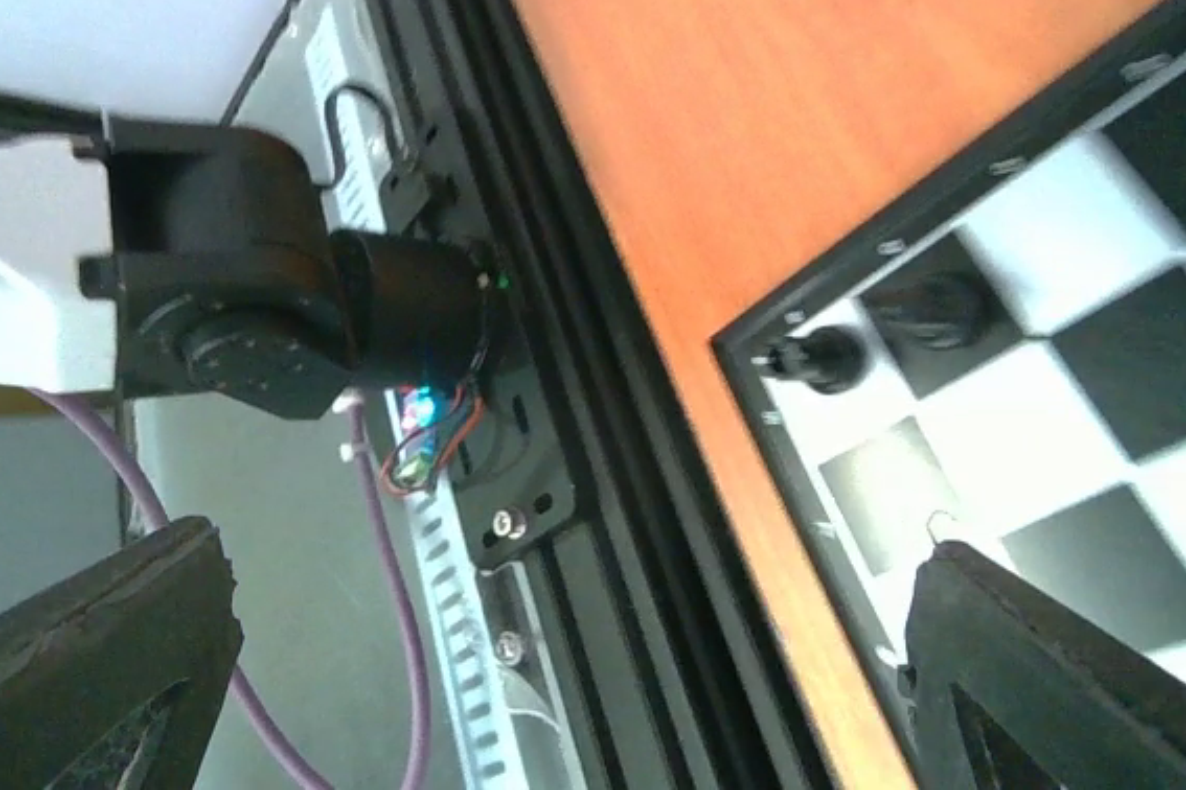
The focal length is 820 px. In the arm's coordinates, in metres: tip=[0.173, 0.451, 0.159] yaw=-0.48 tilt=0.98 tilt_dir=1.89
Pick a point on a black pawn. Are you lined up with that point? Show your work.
Black pawn: pixel (825, 360)
Where the gripper would land if lowered vertically: (576, 577)
Gap right in the image ~ -0.035 m, after correcting for the viewing angle (in raw pixels, the point is right of the landing spot)
Gap up in the image ~ 0.034 m
Image right, in the arm's axes = (cos(yaw), sin(yaw)) = (cos(-0.48), sin(-0.48)) = (0.887, -0.462)
Image up, in the arm's axes = (-sin(yaw), cos(yaw)) = (0.462, 0.887)
Move = gap right * image right + gap up * image up = -0.035 * (0.887, -0.462) + 0.034 * (0.462, 0.887) = (-0.015, 0.046) m
Goal = tip + move = (0.173, 0.451) + (-0.015, 0.046) = (0.158, 0.497) m
Length of the move = sqrt((-0.015)**2 + 0.046**2) = 0.048 m
Lined up (within 0.02 m)? 0.048 >= 0.02, so no
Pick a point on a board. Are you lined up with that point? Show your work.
Board: pixel (1061, 444)
Where the gripper would land if lowered vertically: (576, 577)
Gap right in the image ~ 0.014 m
Gap up in the image ~ 0.015 m
Image right, in the arm's axes = (cos(yaw), sin(yaw)) = (cos(-0.48), sin(-0.48)) = (0.887, -0.462)
Image up, in the arm's axes = (-sin(yaw), cos(yaw)) = (0.462, 0.887)
Move = gap right * image right + gap up * image up = 0.014 * (0.887, -0.462) + 0.015 * (0.462, 0.887) = (0.019, 0.007) m
Goal = tip + move = (0.173, 0.451) + (0.019, 0.007) = (0.192, 0.458) m
Length of the move = sqrt(0.019**2 + 0.007**2) = 0.02025 m
Lined up (within 0.02 m)? 0.02025 >= 0.02, so no
